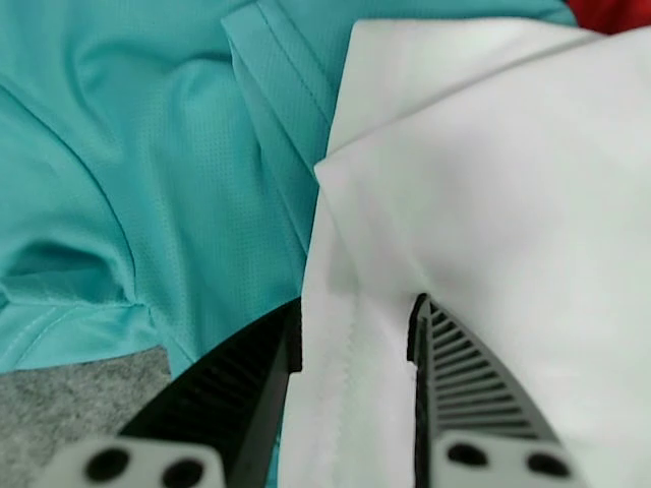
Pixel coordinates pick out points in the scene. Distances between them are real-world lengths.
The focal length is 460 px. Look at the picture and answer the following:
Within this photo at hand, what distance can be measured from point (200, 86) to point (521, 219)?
0.379ft

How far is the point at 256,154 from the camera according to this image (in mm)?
167

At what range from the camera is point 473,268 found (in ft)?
0.466

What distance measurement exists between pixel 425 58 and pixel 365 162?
37 millimetres

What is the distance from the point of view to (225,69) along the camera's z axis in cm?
16.5

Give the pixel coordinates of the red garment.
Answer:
(615, 13)

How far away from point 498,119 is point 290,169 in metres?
0.069

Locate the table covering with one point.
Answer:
(61,408)

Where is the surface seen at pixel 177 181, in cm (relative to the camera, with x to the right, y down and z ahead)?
(-5.0, -2.1, 16.6)

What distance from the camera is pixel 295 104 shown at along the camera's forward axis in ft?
0.530

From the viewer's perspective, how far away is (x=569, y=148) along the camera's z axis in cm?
13.7

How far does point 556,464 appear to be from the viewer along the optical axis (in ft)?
0.238

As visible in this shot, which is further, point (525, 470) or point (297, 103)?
point (297, 103)

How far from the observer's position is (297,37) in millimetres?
162

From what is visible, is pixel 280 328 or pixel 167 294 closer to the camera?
pixel 280 328

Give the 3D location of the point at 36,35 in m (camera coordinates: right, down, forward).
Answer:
(-0.098, -0.071, 0.162)

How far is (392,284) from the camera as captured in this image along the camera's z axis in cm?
15.0

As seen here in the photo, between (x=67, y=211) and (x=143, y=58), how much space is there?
0.062 metres

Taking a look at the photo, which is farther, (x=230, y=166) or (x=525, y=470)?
(x=230, y=166)

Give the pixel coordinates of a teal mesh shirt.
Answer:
(133, 153)
